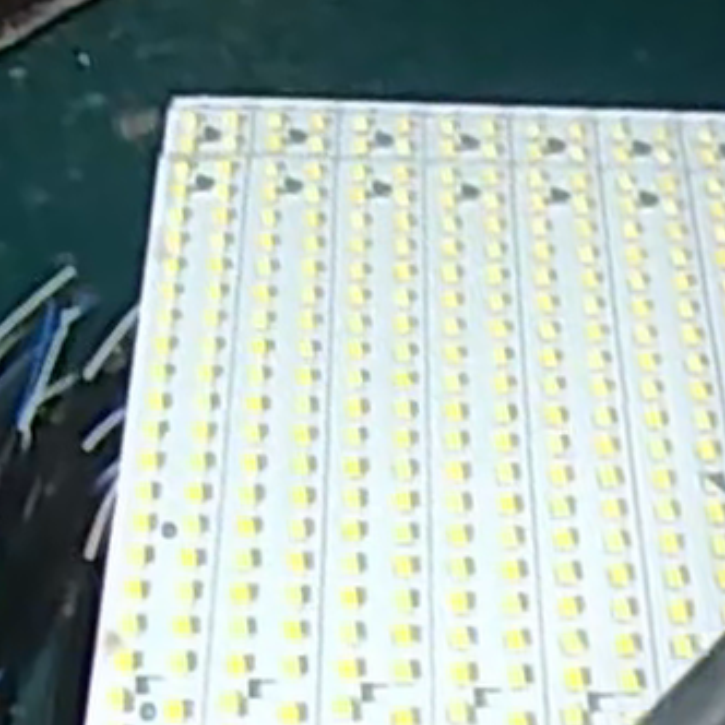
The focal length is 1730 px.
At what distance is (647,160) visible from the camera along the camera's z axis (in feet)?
1.19

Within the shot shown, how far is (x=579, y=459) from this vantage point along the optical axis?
1.015 feet

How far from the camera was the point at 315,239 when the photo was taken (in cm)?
34.2

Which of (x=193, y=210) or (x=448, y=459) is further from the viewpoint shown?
(x=193, y=210)

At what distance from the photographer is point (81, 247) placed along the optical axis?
389mm

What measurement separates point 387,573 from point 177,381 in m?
0.06

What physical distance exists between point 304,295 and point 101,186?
90 mm

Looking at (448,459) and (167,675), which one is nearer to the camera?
(167,675)

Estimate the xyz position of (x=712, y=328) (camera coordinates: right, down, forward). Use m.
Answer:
(0.066, -0.006, 0.330)

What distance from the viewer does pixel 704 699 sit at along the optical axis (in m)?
0.21

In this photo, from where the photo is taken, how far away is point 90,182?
1.319 ft

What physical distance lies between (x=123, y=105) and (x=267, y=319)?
11.2 centimetres

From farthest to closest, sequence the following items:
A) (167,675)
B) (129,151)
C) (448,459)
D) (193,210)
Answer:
(129,151) → (193,210) → (448,459) → (167,675)

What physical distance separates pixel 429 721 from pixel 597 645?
3.2 cm

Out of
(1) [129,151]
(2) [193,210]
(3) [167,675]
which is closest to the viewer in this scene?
(3) [167,675]

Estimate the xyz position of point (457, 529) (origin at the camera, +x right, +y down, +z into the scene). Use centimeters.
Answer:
(1.6, 2.9, 29.9)

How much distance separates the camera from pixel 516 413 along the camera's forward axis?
12.43 inches

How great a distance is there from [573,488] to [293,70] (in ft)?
0.55

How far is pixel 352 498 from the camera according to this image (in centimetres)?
30.2

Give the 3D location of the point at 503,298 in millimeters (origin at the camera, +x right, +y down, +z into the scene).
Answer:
(27, -12, 334)

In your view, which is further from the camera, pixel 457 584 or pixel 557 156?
pixel 557 156

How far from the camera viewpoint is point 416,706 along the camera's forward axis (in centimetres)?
27.5

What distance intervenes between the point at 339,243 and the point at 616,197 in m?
0.06
